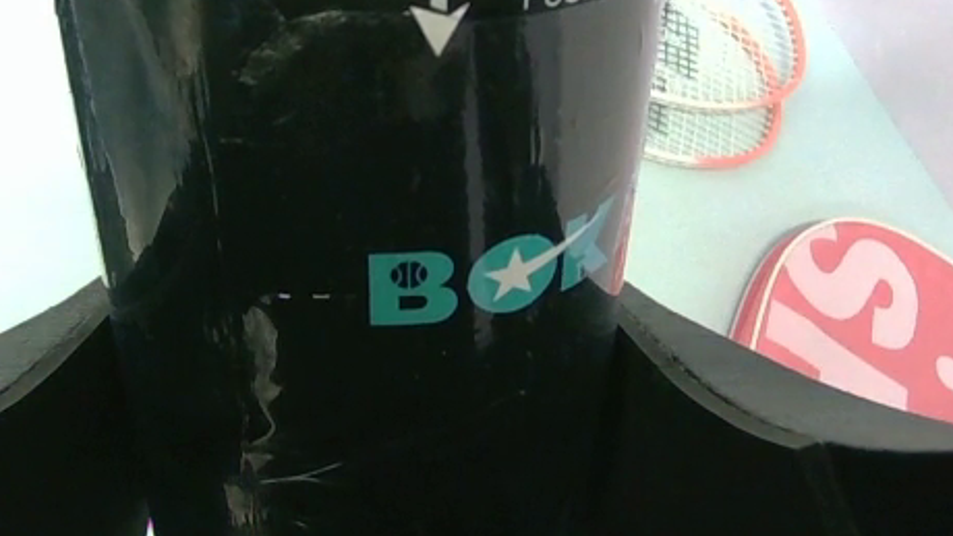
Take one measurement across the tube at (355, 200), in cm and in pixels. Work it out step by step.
Real size ≈ 5.6 cm
Endpoints: (94, 200), (632, 200)
Size in the image = 632 − 94 = 538 px
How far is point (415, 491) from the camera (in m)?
0.083
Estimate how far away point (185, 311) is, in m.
0.079
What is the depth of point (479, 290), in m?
0.075
